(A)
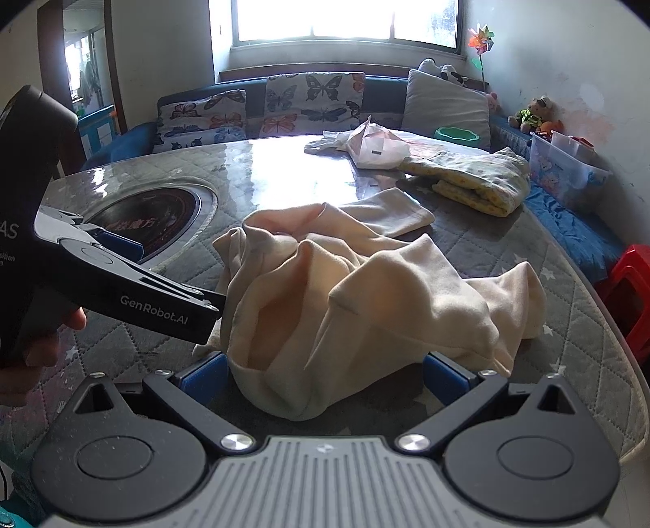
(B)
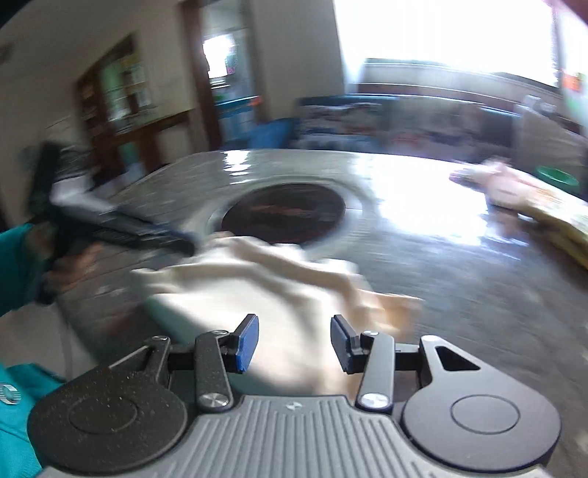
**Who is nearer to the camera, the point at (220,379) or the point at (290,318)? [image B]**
The point at (220,379).

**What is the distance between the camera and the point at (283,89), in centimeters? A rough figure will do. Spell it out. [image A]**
One hundred fifty-seven centimetres.

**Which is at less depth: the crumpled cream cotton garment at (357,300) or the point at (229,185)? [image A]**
The crumpled cream cotton garment at (357,300).

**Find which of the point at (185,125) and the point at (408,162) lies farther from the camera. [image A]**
The point at (185,125).

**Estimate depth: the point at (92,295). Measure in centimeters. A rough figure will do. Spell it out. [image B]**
Thirty-three centimetres.

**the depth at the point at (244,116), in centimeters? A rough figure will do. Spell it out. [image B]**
Three hundred forty-three centimetres.

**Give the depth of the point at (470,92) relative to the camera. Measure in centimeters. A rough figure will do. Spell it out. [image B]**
One hundred seventy-five centimetres.

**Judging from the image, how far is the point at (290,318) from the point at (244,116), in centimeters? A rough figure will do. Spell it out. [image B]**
Three hundred eighty-four centimetres.

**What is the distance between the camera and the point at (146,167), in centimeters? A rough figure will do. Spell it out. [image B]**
Two hundred seventy-one centimetres.

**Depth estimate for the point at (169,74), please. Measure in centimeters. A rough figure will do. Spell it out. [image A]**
One hundred fifty-four centimetres.

